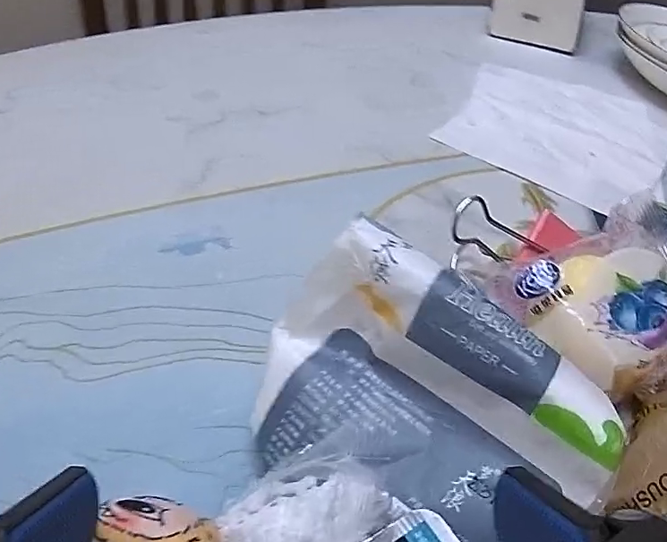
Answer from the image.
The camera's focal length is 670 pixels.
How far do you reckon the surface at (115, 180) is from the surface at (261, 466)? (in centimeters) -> About 22.0 centimeters apart.
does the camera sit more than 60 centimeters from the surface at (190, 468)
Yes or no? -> No
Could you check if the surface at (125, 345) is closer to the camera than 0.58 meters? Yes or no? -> Yes
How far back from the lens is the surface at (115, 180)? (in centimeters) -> About 38.1 centimeters.
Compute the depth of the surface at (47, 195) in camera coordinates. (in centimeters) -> Looks like 36.7 centimeters.
